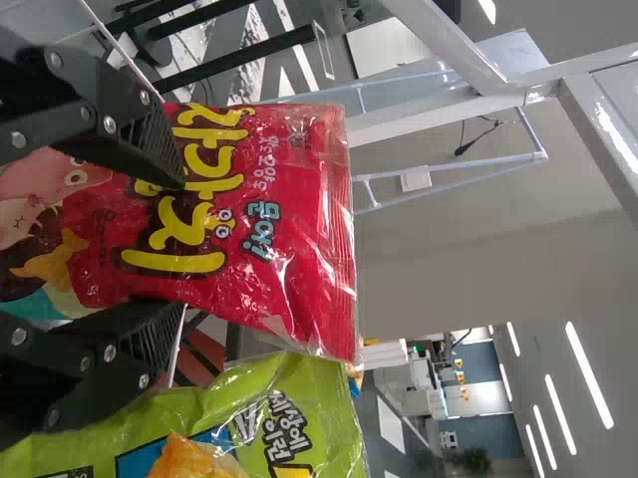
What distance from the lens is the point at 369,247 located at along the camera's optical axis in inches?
59.76

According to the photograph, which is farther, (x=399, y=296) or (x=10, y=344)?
(x=399, y=296)

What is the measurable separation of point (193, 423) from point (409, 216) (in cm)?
141.8

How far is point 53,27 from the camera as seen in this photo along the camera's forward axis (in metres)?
1.491

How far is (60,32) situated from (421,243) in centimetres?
160.8

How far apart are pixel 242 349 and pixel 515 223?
102.7cm

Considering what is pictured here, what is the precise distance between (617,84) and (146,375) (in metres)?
0.279

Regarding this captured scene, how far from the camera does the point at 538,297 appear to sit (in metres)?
1.661

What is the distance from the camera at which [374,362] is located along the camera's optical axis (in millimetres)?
2212

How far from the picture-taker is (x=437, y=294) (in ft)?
5.409

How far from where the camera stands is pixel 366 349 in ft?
7.286

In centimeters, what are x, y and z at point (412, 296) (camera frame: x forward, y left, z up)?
(166.4, -37.5, -25.3)

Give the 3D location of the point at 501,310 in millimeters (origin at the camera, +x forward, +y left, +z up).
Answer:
(1740, -794, -329)

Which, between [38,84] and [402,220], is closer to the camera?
[38,84]

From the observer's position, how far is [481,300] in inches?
66.35

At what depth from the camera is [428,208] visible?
1499mm

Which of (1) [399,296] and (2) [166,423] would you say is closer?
(2) [166,423]
